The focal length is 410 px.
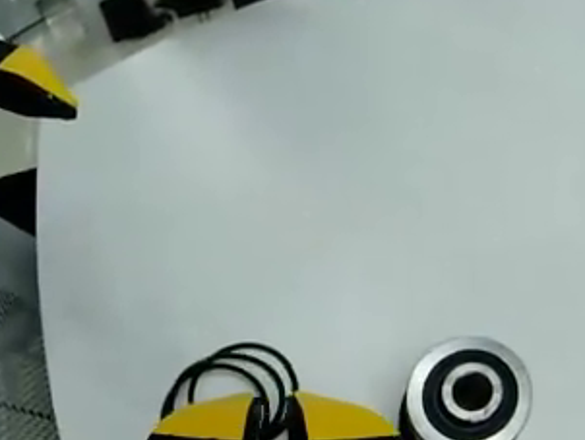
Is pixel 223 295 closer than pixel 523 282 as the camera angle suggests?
No

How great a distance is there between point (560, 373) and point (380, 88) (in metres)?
0.224

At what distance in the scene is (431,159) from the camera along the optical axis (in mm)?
217

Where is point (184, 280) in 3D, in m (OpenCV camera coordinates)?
(-0.052, 0.029, 0.192)

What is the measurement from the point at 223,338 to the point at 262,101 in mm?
194

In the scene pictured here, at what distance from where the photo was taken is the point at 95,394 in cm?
15.3

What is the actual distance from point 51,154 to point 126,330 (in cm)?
23.7

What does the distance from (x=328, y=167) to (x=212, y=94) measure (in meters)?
0.154

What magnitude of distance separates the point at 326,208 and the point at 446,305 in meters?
0.080

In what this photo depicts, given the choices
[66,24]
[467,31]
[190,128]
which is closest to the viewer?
[190,128]

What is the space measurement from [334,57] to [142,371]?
0.942 feet

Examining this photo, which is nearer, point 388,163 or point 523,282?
point 523,282

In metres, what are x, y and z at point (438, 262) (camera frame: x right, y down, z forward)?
(0.063, 0.019, 0.170)

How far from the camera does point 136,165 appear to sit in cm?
27.5

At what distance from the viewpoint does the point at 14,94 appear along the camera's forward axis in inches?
5.83

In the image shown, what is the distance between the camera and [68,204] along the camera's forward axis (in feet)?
0.851

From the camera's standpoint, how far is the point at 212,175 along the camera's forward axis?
24.7 cm

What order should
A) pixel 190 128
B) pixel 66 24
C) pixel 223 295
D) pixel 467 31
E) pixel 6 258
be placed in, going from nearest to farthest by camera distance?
1. pixel 223 295
2. pixel 6 258
3. pixel 190 128
4. pixel 467 31
5. pixel 66 24

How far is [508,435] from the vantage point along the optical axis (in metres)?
0.098

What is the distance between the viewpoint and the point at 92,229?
23.4 centimetres

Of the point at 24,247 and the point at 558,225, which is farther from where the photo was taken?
the point at 24,247

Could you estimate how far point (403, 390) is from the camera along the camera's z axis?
13.4cm

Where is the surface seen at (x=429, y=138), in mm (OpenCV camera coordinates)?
(81, -47, 230)
